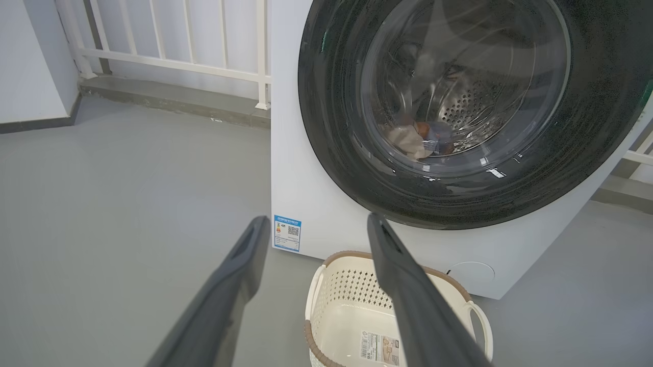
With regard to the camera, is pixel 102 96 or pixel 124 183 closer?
pixel 124 183

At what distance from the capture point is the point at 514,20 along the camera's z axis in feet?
1.028

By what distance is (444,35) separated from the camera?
0.354 m

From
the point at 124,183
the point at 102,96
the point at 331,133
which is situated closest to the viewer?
the point at 331,133

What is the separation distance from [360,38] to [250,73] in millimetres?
882

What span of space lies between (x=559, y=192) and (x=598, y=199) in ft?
3.837

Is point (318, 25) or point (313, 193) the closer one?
point (318, 25)

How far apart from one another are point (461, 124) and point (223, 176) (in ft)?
2.386

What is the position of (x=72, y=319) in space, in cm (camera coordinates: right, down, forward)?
(-46.7, 26.2, 42.5)

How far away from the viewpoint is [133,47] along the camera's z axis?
107.8cm

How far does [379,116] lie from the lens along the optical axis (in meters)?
0.430

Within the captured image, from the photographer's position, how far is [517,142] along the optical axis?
39.5 cm

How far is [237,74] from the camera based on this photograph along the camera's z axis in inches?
43.00

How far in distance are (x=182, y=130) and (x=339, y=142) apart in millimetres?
956

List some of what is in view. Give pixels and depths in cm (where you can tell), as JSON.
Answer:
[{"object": "white railing", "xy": [178, 64], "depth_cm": 109.4}, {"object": "clothes", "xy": [413, 140]}, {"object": "washing machine", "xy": [293, 152], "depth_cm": 45.5}]

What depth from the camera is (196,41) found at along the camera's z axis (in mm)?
1048

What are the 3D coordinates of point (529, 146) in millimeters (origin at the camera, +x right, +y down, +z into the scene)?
(316, -48, 376)

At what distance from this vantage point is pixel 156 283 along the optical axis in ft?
1.672
